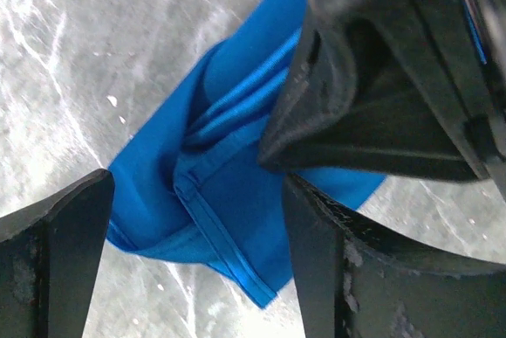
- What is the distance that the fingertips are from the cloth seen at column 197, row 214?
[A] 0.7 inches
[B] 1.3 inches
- A
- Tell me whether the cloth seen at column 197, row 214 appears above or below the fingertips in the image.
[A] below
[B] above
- A
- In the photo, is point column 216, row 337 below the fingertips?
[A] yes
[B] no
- A
